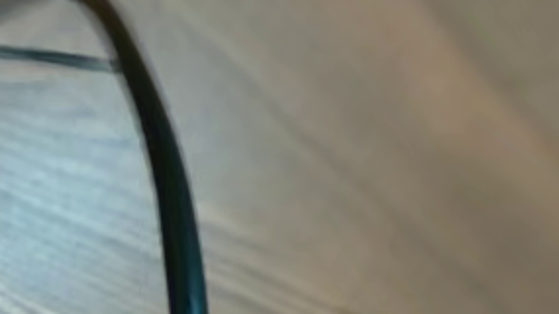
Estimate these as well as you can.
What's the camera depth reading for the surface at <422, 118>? 562 mm
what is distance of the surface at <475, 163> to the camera 598 mm
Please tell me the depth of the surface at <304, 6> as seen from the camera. 494 mm
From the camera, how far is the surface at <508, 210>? 624 mm
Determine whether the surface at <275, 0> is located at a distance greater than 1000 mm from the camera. No
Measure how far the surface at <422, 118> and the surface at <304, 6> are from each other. 146 mm
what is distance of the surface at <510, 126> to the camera 624 mm
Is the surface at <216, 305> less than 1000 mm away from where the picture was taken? Yes
